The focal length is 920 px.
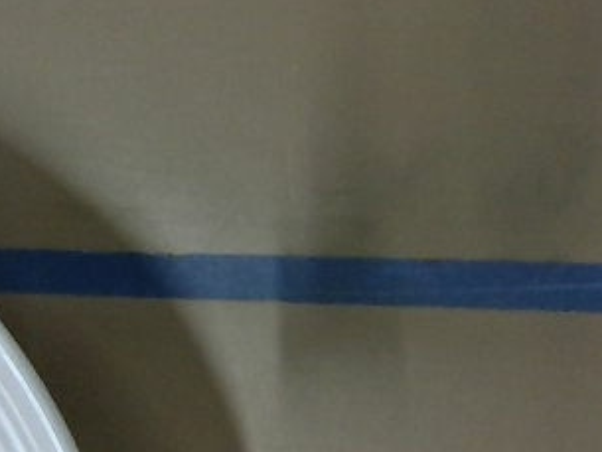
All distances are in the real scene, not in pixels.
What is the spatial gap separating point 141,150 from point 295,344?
52 millimetres

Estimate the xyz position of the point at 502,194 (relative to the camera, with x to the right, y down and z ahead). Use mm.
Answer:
(40, -6, 184)

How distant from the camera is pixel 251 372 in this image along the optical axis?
0.646 ft

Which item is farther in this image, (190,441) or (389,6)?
(190,441)

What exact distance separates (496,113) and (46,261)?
3.95 inches

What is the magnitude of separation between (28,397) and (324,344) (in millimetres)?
60

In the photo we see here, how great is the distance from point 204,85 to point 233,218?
0.028 meters

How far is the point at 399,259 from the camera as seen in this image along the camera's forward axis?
0.189 metres

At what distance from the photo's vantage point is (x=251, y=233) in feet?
0.631

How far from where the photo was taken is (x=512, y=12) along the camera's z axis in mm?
178

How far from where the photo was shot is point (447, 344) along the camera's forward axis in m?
0.190

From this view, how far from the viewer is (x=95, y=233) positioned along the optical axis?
0.197m

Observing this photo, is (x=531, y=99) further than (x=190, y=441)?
No

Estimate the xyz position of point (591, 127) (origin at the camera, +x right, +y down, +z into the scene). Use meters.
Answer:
(0.057, -0.019, 0.180)

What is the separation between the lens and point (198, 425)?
0.658 ft

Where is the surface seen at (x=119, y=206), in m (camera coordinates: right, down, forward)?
(-0.039, -0.004, 0.195)

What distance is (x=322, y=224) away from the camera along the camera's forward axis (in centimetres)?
19.0

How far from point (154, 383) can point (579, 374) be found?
88 millimetres

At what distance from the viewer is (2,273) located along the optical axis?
20.1cm
